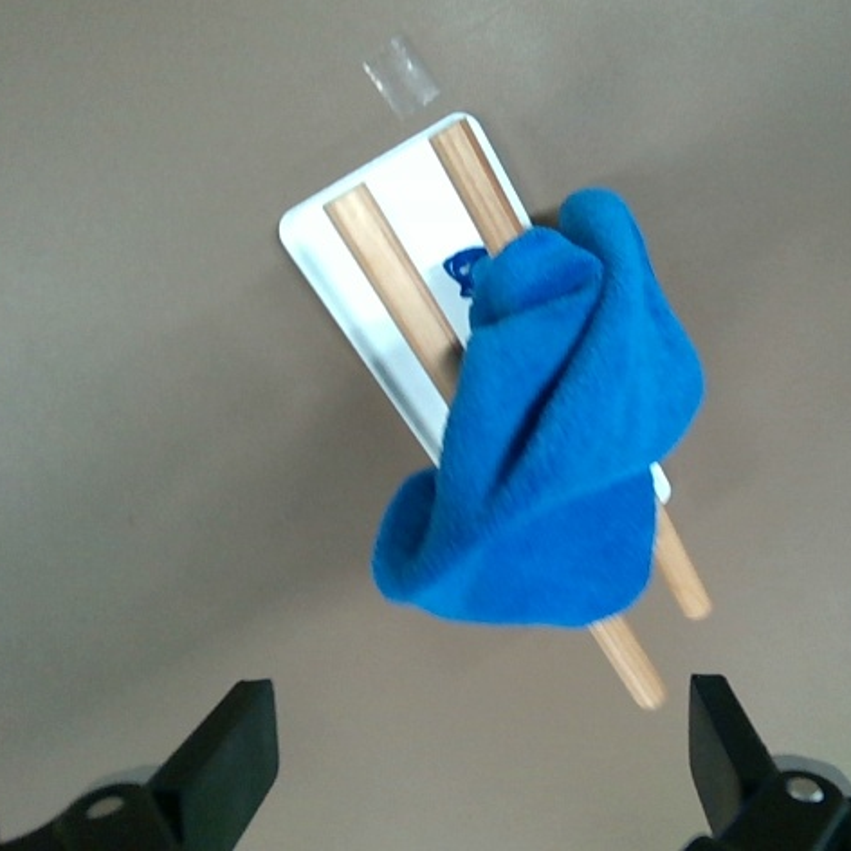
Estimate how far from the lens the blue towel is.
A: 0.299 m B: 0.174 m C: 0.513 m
B

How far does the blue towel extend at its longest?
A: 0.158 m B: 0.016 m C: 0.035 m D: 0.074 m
A

